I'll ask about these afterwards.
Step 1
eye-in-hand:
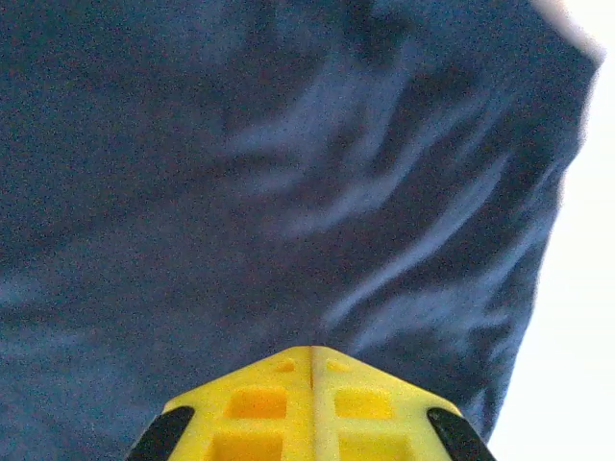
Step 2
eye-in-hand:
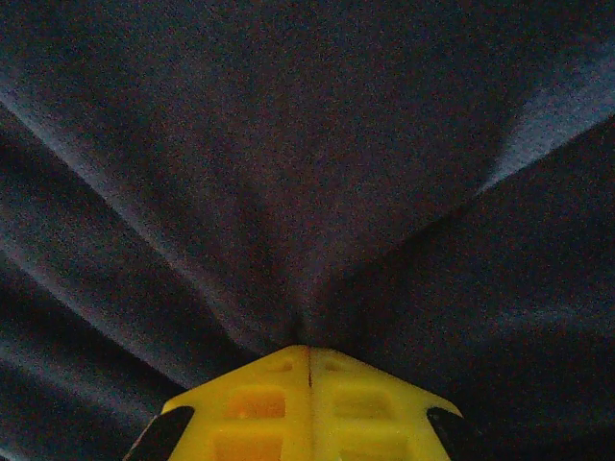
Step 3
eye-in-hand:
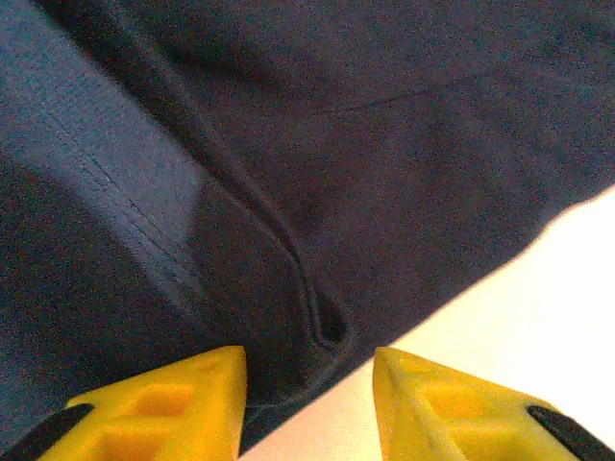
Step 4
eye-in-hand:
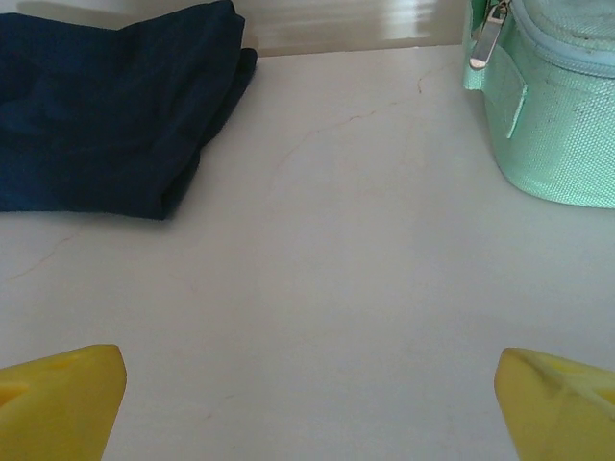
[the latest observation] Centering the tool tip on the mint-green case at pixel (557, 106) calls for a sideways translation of 12 cm to the right.
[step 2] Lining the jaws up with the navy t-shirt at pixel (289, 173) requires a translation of 0 cm to the left and 5 cm up.
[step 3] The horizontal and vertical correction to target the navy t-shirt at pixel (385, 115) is 3 cm to the right and 5 cm up.
